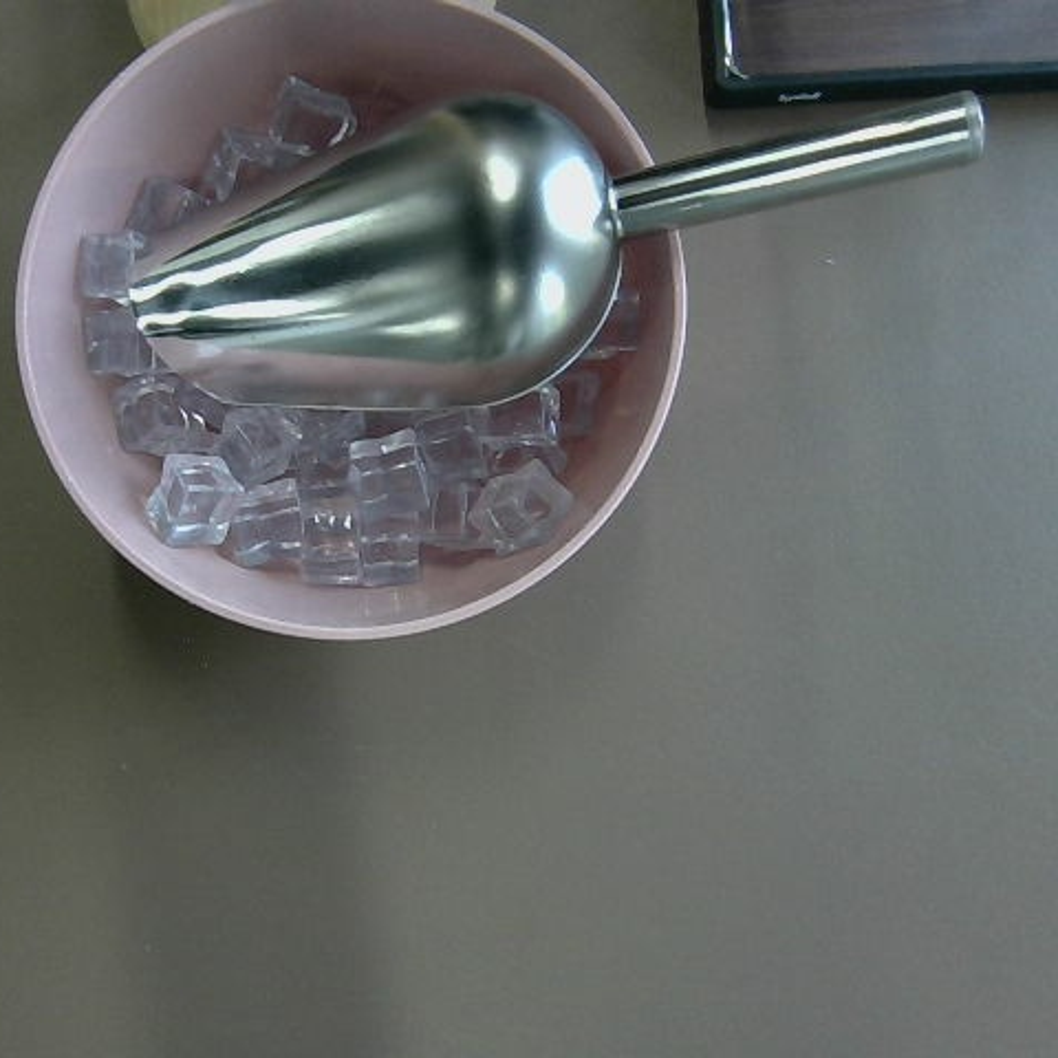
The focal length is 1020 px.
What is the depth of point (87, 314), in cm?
33.8
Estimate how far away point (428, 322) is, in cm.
29.7
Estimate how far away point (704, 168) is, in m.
0.286
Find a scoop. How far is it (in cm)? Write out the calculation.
Pixel: (430, 265)
Endpoints: (511, 96), (602, 321)
Span in pixels = √((602 - 511)² + (321 - 96)²) = 243 px
Physical span ≈ 7.0 cm
Distance = focal length × physical span / span in pixels = 1020 × 7.0 / 243 = 29.4 cm
